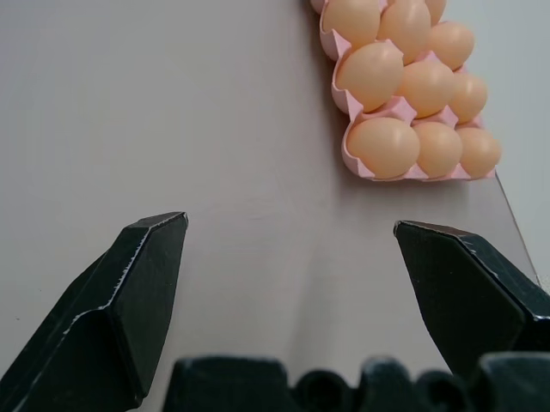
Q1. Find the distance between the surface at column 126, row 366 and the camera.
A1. The depth is 6.2 cm.

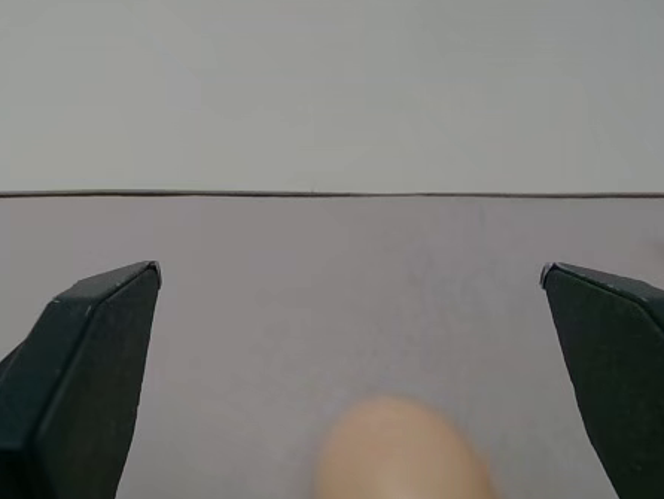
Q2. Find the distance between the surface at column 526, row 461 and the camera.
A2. The depth is 15.8 cm.

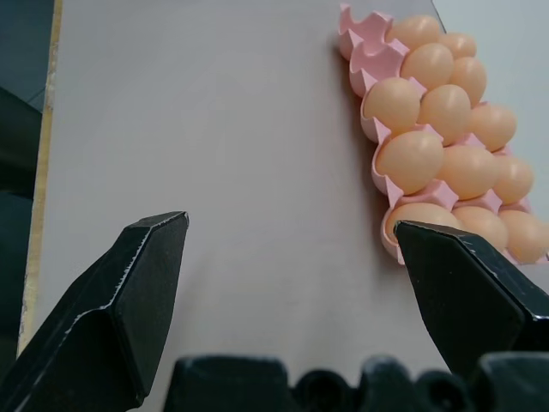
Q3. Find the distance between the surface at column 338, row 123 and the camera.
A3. The depth is 27.2 cm.

